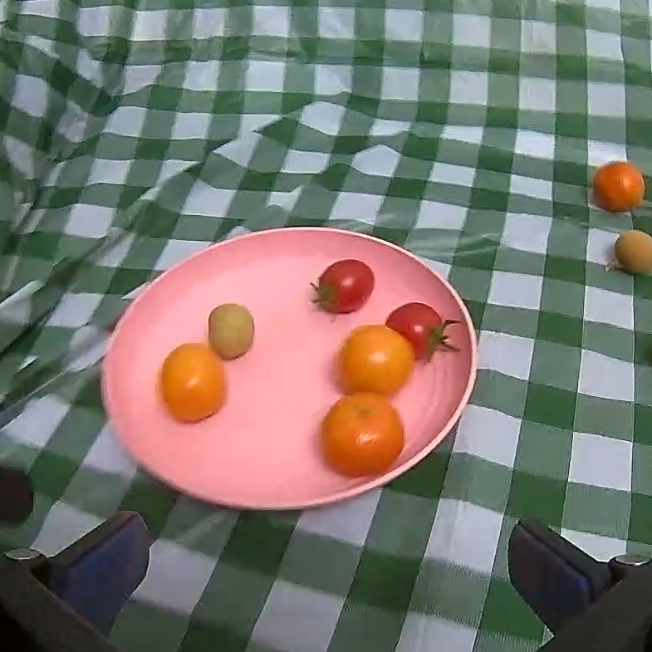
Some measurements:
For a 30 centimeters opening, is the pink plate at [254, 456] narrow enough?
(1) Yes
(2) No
1
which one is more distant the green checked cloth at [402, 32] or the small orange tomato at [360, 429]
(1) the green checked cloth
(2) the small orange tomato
1
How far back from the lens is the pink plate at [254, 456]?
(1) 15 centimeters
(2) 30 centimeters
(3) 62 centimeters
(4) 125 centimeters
2
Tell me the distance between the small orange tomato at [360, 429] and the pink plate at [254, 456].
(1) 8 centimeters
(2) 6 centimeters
2
